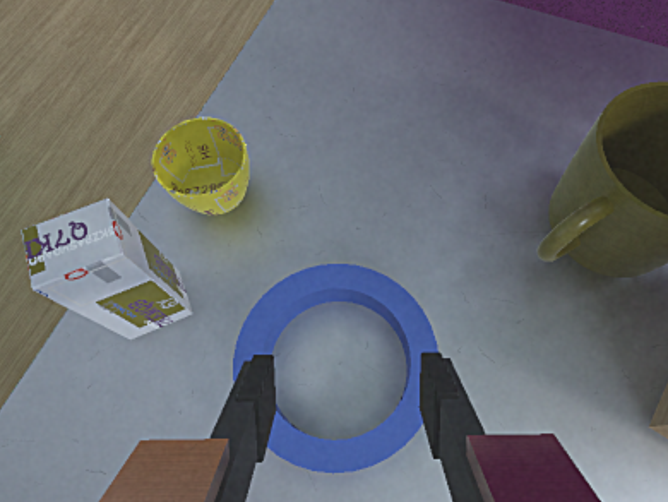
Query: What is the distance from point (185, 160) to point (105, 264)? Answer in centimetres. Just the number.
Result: 12.6
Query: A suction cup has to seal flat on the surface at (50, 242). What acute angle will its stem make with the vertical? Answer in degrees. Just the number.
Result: 0
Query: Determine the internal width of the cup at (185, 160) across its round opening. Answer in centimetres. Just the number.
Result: 5.1
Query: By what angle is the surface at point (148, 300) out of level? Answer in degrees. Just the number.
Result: 90
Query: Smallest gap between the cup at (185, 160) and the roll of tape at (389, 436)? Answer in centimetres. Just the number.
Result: 6.0
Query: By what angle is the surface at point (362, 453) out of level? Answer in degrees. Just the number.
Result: 0
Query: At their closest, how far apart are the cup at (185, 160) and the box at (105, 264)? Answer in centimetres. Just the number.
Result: 3.2
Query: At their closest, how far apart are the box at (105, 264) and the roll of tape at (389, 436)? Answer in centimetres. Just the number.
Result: 3.7
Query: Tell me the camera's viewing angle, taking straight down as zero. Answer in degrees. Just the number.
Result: 23
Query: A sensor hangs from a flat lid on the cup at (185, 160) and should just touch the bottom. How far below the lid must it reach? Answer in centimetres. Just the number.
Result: 3.2
